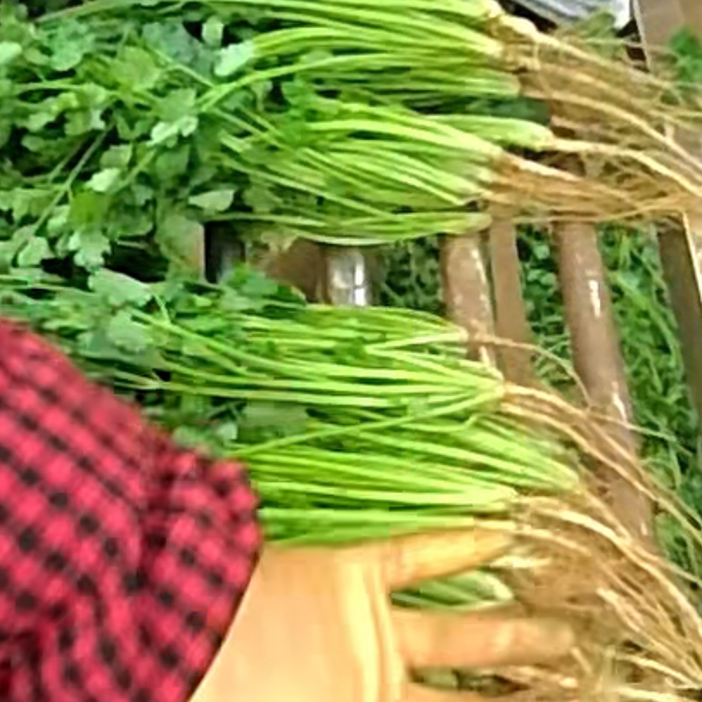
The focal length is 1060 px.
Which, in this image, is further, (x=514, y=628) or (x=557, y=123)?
(x=557, y=123)

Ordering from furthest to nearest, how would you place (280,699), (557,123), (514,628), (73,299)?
(557,123), (73,299), (514,628), (280,699)

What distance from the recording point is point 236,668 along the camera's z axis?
0.328 meters

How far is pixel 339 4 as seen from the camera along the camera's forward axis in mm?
491

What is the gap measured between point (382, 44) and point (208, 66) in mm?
84

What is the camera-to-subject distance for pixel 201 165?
1.516 ft

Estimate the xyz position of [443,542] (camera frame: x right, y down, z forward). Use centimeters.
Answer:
(3.4, 7.0, 39.2)

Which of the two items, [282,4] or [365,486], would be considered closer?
[365,486]

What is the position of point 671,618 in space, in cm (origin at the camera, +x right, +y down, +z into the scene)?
(13.5, 11.3, 45.4)

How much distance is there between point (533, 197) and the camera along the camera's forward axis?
1.721ft

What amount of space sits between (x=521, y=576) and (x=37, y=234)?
0.252m

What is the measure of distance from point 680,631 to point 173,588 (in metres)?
0.248

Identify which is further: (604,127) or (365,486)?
(604,127)

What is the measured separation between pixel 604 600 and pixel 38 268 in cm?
27.9

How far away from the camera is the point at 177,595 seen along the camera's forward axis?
30.2 cm

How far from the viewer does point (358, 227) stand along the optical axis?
0.514 meters

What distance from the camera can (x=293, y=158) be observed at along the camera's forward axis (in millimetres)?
489

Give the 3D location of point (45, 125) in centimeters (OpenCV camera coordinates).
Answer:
(-13.3, -9.8, 45.6)

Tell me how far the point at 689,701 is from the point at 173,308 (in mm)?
268

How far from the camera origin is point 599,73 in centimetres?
52.3

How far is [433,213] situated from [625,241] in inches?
37.17

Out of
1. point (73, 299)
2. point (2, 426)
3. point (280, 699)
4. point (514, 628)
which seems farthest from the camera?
point (73, 299)

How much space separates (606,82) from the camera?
0.525 meters
